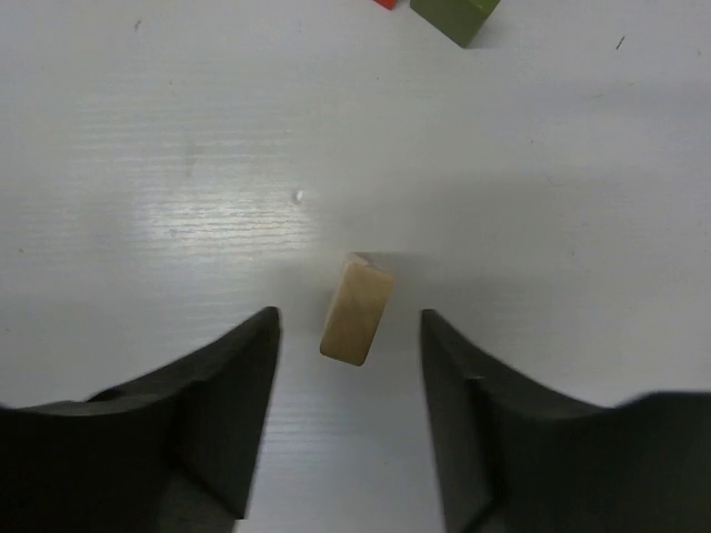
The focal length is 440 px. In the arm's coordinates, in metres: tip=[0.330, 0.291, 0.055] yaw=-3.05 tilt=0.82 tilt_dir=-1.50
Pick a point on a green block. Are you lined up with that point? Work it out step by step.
Green block: pixel (458, 19)
Spot straight below the gripper: (348, 319)
Offset right in the image ≈ 0.041 m
Offset up in the image ≈ 0.112 m
Image right, in the arm's axes = (cos(yaw), sin(yaw)) = (cos(-3.05), sin(-3.05)) = (-0.996, -0.091)
Image up, in the arm's axes = (-sin(yaw), cos(yaw)) = (0.091, -0.996)
Move = offset right * image right + offset up * image up = 0.041 * (-0.996, -0.091) + 0.112 * (0.091, -0.996) = (-0.031, -0.115) m
Goal = tip + move = (0.330, 0.291) + (-0.031, -0.115) = (0.299, 0.176) m
Distance to move = sqrt((-0.031)^2 + (-0.115)^2) = 0.119 m
Lined up (within 0.02 m)? 0.119 >= 0.02, so no
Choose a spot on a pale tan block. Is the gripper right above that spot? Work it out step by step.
Pale tan block: pixel (359, 302)
Spot straight below the gripper: (348, 319)
Offset right in the image ≈ 0.004 m
Offset up in the image ≈ 0.008 m
Image right, in the arm's axes = (cos(yaw), sin(yaw)) = (cos(-3.05), sin(-3.05)) = (-0.996, -0.091)
Image up, in the arm's axes = (-sin(yaw), cos(yaw)) = (0.091, -0.996)
Move = offset right * image right + offset up * image up = 0.004 * (-0.996, -0.091) + 0.008 * (0.091, -0.996) = (-0.003, -0.008) m
Goal = tip + move = (0.330, 0.291) + (-0.003, -0.008) = (0.327, 0.283) m
Distance to move = sqrt((-0.003)^2 + (-0.008)^2) = 0.009 m
Lined up (within 0.02 m)? 0.009 < 0.02, so yes
